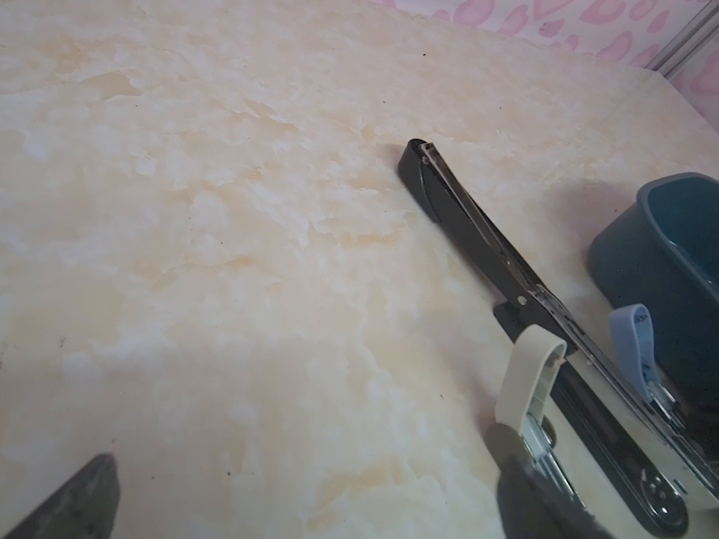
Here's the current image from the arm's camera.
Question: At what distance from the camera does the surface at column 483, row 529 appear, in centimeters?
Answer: That's 22.6 cm.

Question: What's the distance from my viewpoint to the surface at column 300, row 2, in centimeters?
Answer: I'd say 43.6 cm.

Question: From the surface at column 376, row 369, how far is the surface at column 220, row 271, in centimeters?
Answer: Best guess: 10.9 cm.

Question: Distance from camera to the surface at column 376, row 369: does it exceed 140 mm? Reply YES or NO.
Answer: YES

